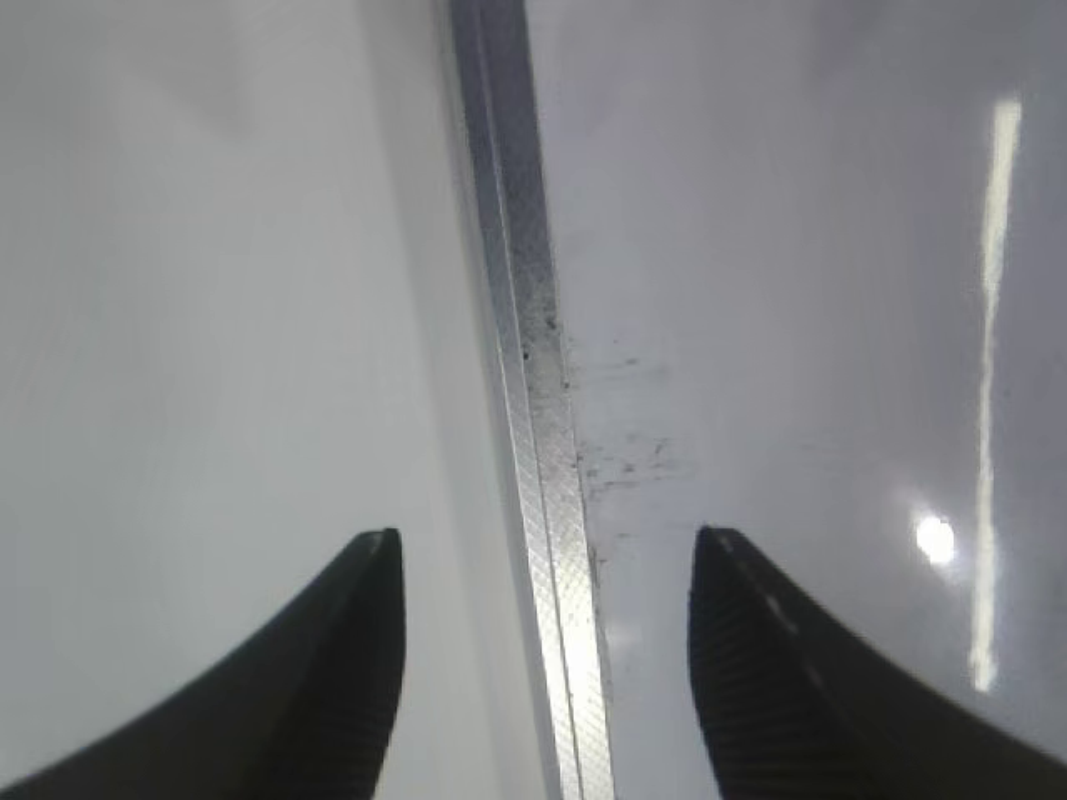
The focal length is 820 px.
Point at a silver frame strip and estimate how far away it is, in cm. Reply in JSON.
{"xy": [490, 40], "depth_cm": 17.5}
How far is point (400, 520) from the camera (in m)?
0.213
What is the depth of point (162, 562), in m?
0.202
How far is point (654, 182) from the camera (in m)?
0.193
